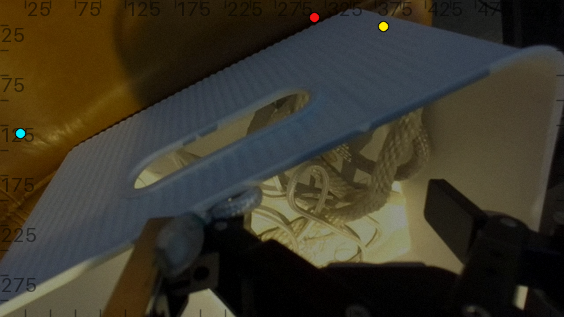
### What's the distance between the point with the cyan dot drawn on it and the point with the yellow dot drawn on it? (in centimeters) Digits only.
26.8

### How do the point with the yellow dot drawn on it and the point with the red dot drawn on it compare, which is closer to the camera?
point with the yellow dot drawn on it

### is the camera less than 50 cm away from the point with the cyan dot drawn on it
Yes

